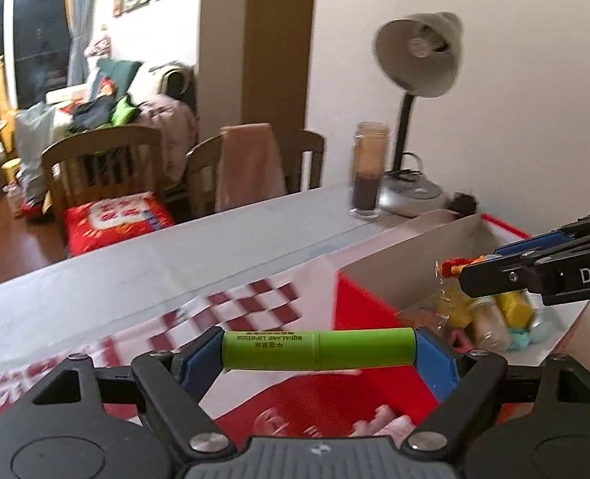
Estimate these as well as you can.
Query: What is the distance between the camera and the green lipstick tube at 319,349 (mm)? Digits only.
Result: 138
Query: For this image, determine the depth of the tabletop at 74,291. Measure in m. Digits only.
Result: 0.477
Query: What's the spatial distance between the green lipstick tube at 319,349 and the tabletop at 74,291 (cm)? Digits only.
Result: 47.8
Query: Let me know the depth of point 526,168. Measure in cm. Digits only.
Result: 72.1
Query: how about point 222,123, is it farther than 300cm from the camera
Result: No
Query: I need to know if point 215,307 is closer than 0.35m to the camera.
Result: No
